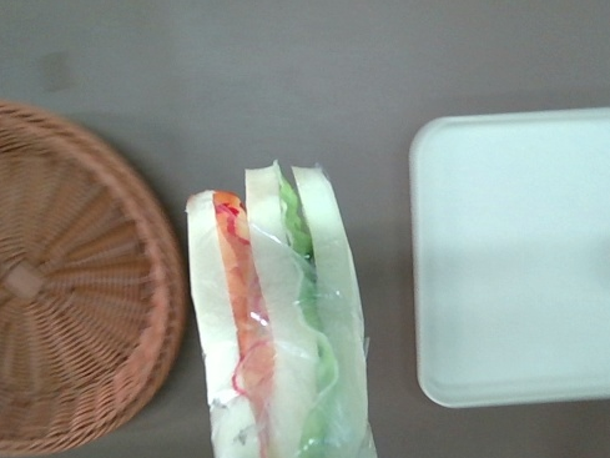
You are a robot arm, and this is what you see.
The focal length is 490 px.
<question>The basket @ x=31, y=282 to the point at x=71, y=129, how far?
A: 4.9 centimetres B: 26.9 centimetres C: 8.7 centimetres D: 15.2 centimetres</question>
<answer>D</answer>
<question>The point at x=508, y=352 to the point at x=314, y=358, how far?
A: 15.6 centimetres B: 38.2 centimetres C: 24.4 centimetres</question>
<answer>B</answer>
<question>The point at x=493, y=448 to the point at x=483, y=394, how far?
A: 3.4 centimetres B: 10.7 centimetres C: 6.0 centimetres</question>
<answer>C</answer>
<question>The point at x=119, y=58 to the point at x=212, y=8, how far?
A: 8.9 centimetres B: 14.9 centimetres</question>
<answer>A</answer>
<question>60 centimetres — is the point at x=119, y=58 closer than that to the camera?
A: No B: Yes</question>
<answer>B</answer>
